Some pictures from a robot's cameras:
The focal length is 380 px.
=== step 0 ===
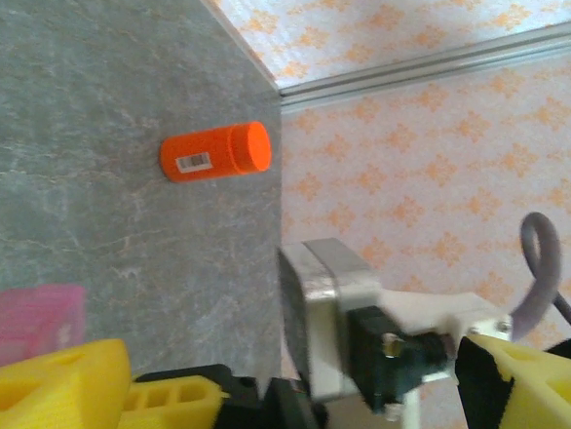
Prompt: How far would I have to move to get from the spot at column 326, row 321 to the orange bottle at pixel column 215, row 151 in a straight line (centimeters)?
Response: I get 30.2 cm.

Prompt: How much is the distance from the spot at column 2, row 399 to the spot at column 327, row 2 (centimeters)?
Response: Looks like 63.4 cm.

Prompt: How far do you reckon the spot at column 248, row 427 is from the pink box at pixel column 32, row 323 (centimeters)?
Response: I get 8.6 cm.

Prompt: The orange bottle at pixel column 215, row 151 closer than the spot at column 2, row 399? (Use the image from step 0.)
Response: no

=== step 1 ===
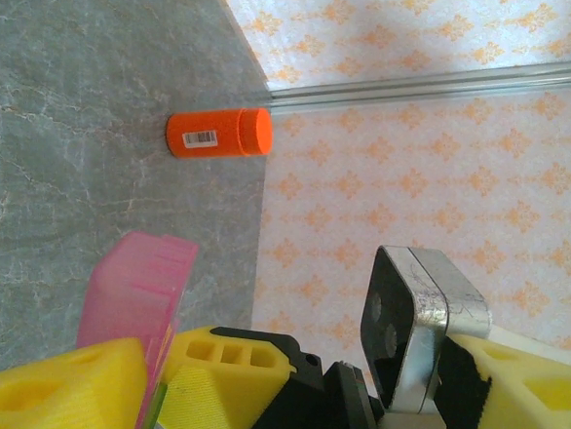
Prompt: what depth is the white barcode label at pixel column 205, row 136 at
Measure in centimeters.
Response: The depth is 41.3 cm.

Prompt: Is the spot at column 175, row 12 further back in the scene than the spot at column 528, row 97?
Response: no

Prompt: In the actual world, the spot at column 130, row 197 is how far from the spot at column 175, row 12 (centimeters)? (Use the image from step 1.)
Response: I'd say 23.6 cm.

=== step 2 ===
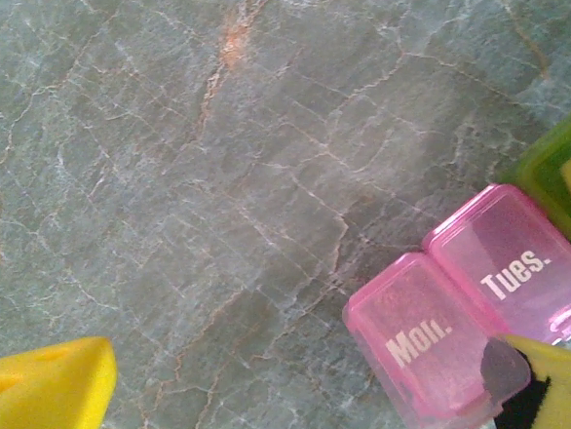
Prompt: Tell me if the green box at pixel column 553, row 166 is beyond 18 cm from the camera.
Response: no

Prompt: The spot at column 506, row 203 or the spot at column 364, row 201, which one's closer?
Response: The closer one is the spot at column 506, row 203.

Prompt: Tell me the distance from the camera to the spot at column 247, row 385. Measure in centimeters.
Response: I'd estimate 13.2 cm.

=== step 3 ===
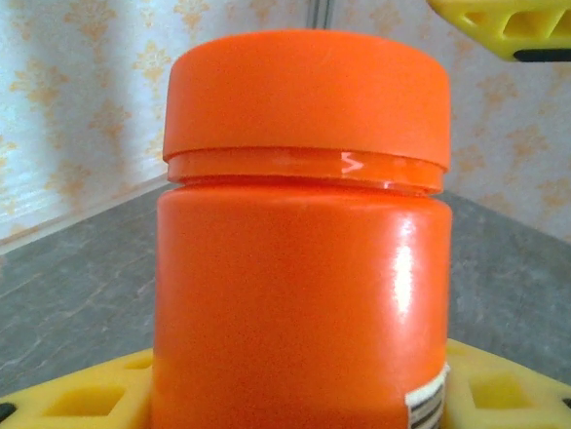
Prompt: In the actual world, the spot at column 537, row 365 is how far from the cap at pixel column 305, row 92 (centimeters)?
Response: About 44.2 cm, straight-line.

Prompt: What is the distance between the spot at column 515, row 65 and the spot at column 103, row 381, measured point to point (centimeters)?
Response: ~66.2 cm

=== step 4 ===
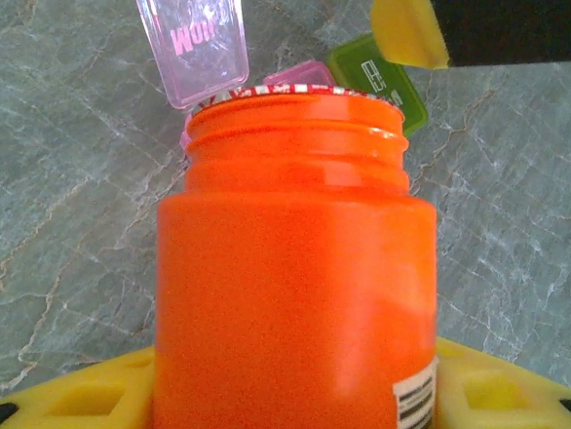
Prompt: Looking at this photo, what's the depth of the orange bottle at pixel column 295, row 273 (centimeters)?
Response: The depth is 5.3 cm.

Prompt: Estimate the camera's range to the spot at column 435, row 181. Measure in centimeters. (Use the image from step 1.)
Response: 72.3 cm.

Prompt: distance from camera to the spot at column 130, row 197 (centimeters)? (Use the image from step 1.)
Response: It's about 37.0 cm away.

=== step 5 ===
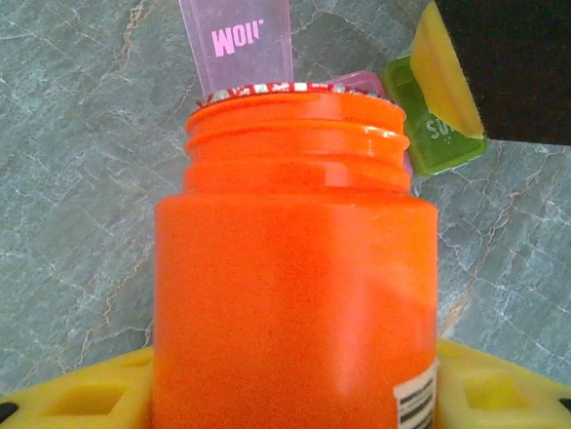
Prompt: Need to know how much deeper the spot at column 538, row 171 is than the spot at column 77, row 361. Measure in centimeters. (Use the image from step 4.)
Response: 7.4 cm.

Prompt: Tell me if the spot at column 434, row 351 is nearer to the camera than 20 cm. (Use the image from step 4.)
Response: yes

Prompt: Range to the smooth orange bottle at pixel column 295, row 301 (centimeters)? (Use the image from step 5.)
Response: 5.3 cm.

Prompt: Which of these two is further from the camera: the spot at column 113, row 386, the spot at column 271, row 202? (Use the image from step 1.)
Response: The spot at column 271, row 202 is more distant.

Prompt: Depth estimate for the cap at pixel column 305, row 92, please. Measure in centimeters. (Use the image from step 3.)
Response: The camera is 4.8 cm from the cap at pixel column 305, row 92.

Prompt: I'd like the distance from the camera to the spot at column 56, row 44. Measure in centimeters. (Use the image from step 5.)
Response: 12.9 cm.

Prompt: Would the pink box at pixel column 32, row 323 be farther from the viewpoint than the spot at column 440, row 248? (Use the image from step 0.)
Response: no

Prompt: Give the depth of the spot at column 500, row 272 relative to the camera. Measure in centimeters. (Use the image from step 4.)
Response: Roughly 17.7 cm.

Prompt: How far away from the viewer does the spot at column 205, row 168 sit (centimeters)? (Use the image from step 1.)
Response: Roughly 51.7 cm from the viewpoint.

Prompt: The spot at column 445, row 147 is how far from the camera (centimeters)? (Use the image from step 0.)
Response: That's 68.1 cm.

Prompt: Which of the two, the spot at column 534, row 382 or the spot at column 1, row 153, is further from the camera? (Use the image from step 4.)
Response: That would be the spot at column 1, row 153.

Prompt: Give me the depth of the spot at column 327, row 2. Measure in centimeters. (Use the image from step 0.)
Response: Around 58.0 cm.

